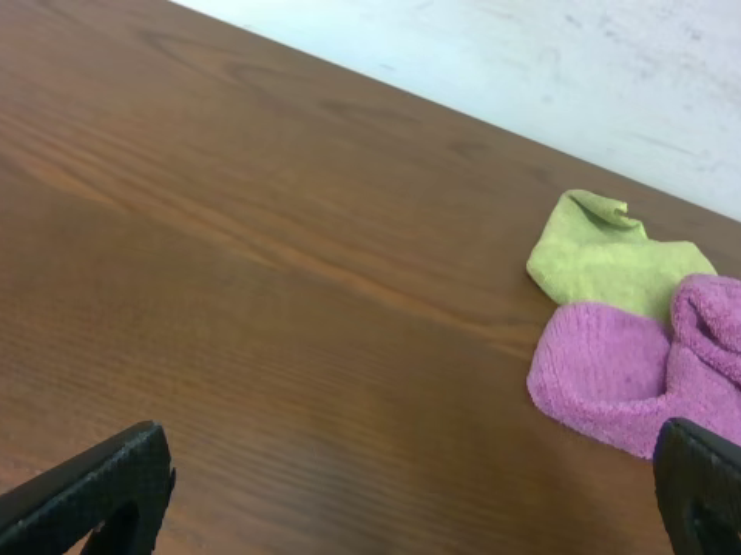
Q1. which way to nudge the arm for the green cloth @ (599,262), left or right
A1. right

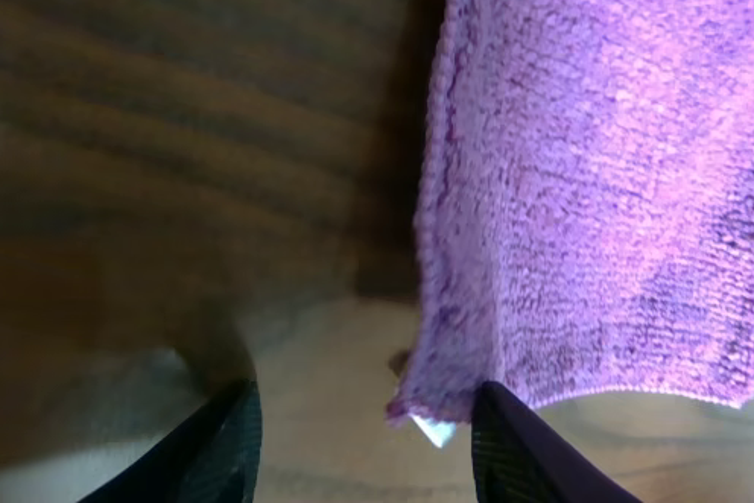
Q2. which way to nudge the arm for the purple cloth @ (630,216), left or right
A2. right

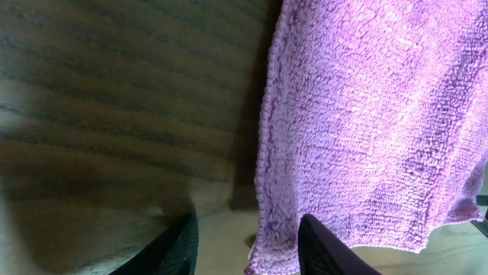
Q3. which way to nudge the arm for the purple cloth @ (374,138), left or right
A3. right

